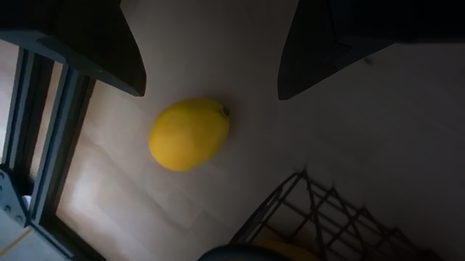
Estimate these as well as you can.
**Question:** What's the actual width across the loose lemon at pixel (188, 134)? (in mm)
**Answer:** ~64 millimetres.

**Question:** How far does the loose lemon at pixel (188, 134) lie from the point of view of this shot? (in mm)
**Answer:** ~154 millimetres.

